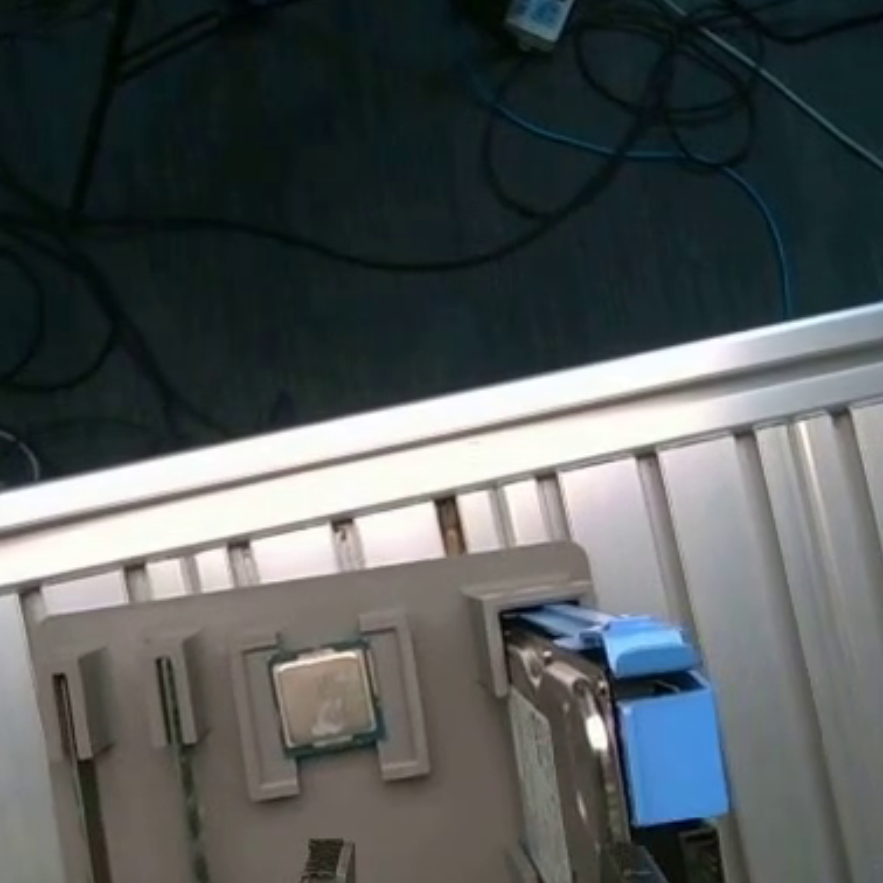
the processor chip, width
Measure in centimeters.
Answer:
3.3 cm
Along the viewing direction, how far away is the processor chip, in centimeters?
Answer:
32.7 cm
